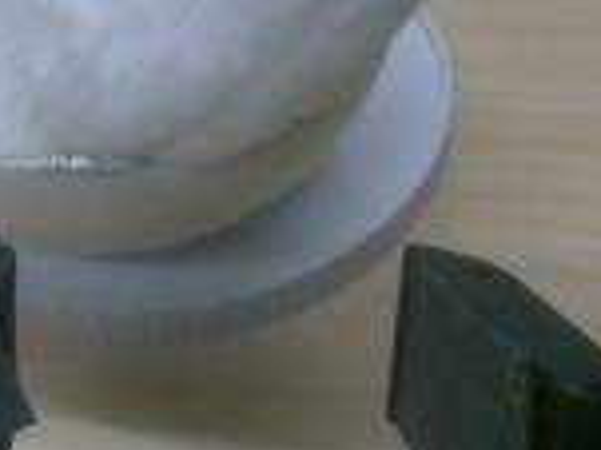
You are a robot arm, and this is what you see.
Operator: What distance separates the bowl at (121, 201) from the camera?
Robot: Depth: 167 mm.
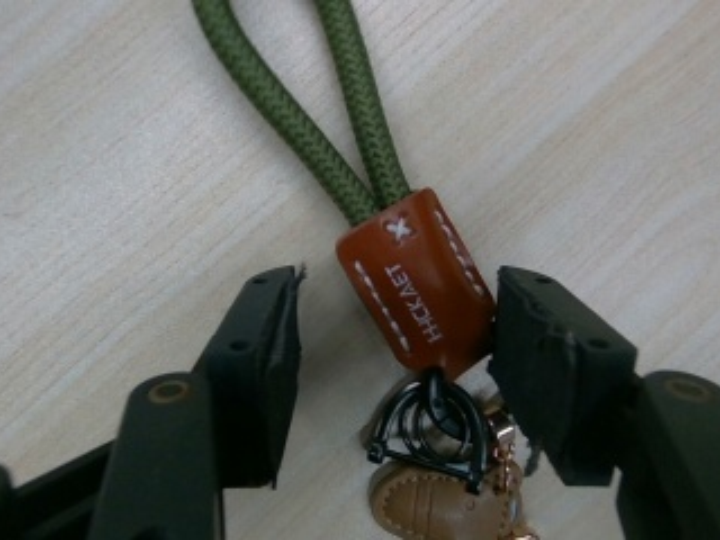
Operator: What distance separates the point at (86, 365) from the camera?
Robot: Depth: 106 mm.
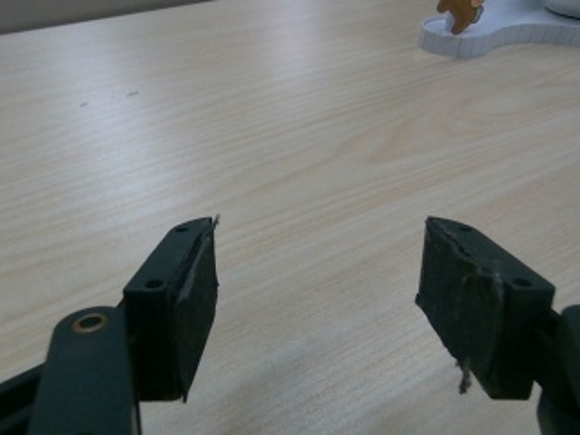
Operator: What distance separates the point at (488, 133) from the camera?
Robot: Depth: 230 mm.
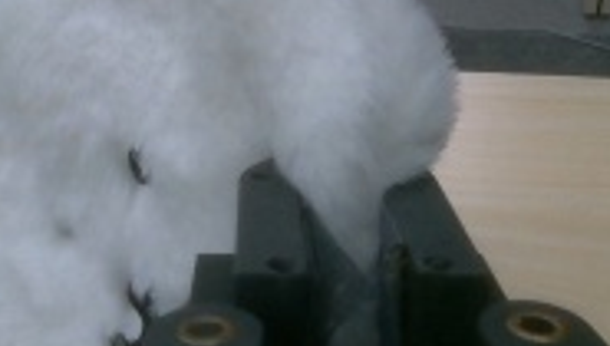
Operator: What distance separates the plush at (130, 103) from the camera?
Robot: Depth: 130 mm.
